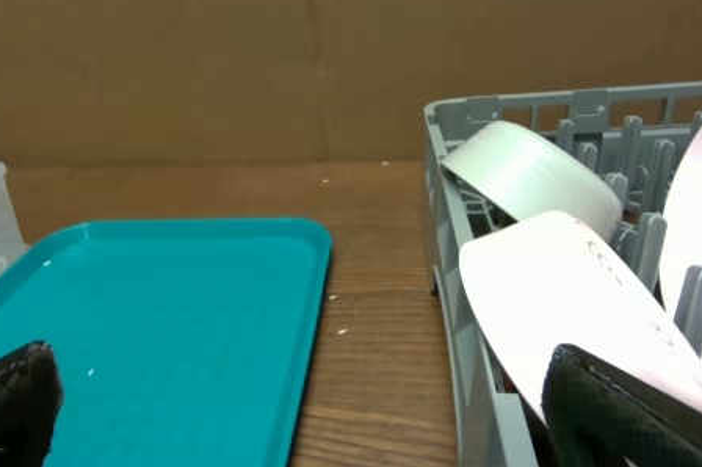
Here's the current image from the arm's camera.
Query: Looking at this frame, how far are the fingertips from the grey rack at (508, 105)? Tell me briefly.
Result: 441 millimetres from the fingertips.
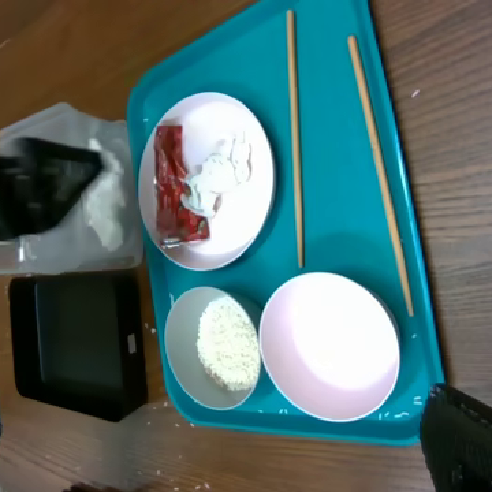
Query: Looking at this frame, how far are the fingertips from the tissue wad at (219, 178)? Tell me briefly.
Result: 392 millimetres from the fingertips.
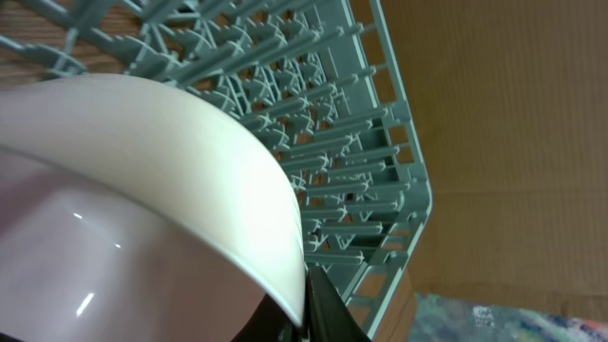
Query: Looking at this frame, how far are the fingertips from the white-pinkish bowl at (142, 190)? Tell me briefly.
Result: 57 millimetres from the fingertips.
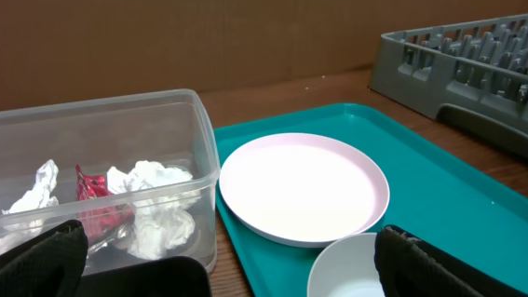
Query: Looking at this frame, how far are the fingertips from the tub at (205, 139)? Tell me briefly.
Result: 177 millimetres from the fingertips.
